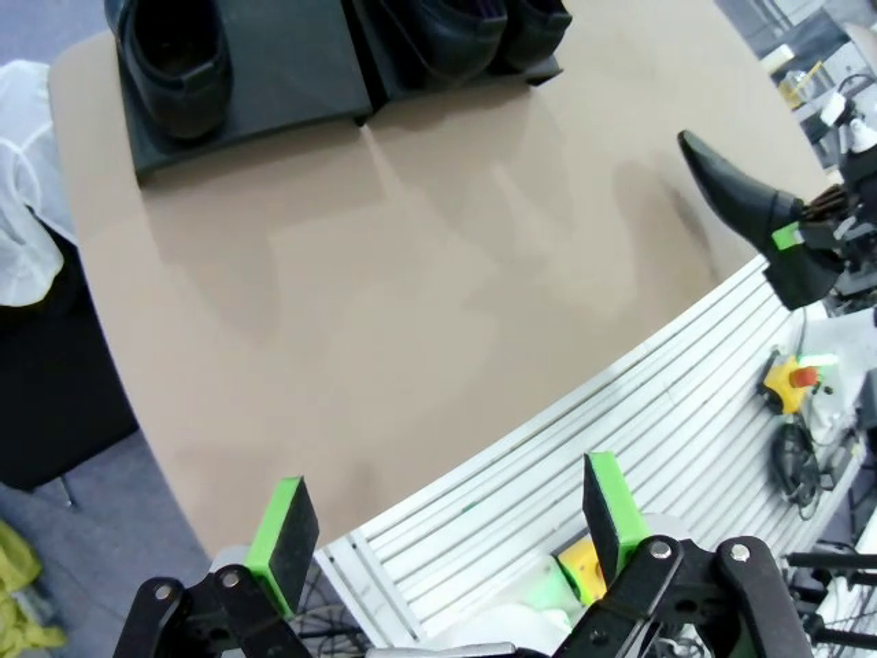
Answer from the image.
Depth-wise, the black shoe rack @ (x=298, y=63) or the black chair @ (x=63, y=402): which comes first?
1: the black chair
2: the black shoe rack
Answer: 2
